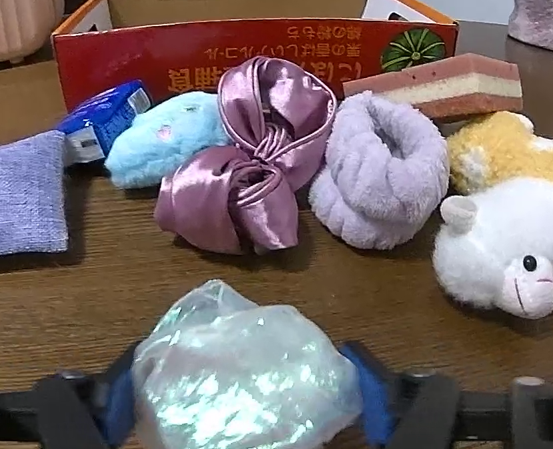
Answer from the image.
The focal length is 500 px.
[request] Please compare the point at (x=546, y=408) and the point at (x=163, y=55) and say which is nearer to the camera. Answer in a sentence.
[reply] The point at (x=546, y=408) sits closer.
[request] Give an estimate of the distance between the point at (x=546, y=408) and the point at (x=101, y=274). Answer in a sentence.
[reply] That's roughly 7.8 inches.
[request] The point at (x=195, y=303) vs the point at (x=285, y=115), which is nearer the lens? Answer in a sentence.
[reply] The point at (x=195, y=303) is closer.
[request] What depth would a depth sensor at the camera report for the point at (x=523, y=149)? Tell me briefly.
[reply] Estimated at 9.2 inches.
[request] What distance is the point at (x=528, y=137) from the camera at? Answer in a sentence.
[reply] That's 9.4 inches.
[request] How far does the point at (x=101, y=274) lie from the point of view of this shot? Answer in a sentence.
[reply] The point at (x=101, y=274) sits about 8.9 inches away.
